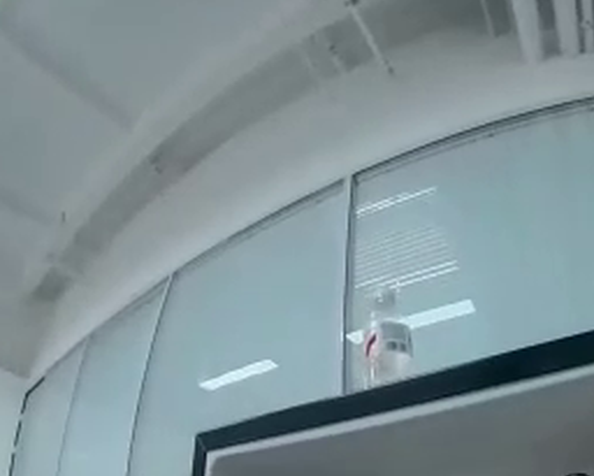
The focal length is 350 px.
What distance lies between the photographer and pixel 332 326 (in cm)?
98.7

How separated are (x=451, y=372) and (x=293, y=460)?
0.521 ft

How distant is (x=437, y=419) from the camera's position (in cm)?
18.2

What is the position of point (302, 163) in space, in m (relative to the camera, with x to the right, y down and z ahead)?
(0.020, -0.338, 1.758)

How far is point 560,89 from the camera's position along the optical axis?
106.9 cm

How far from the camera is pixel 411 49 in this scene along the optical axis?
6.483ft

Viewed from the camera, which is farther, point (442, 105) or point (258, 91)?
point (258, 91)

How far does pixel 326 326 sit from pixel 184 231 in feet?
4.749

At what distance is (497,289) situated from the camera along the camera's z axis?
0.731 metres

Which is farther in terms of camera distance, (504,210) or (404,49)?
(404,49)

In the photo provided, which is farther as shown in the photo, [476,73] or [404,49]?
[404,49]

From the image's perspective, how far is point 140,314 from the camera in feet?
6.644

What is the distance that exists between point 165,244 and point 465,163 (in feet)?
5.936

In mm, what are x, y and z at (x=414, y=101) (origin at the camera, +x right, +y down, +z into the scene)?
(459, -619, 1550)

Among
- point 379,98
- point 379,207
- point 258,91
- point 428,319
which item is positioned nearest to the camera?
point 428,319

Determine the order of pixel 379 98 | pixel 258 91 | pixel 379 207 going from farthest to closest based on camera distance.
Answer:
pixel 258 91
pixel 379 98
pixel 379 207

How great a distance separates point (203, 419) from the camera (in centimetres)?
115.4

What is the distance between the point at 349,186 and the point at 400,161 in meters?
0.208

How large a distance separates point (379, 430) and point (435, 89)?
5.327 feet

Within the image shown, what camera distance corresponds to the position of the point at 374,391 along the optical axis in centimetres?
21.5

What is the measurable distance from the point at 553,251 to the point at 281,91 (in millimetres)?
2155

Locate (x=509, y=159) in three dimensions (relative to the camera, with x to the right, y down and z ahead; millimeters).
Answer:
(614, -286, 994)

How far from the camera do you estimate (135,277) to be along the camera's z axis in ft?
7.881
